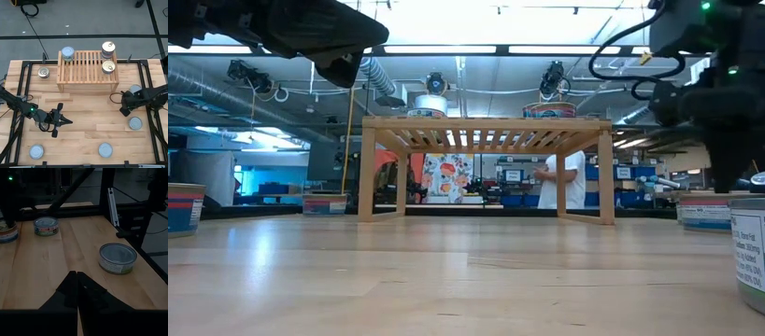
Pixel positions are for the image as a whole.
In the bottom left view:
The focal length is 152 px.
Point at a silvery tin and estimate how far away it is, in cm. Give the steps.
Pixel: (117, 257)
Endpoints: (99, 256), (135, 261)
Size in pixels = √((135 − 99)² + (261 − 256)²) = 36 px
Actual size ≈ 7.7 cm
Depth = focal length × actual size ÷ size in pixels = 152 × 7.7 ÷ 36 = 32.5 cm
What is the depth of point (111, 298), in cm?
6.7
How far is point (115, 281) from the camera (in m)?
0.326
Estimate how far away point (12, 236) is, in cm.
47.1
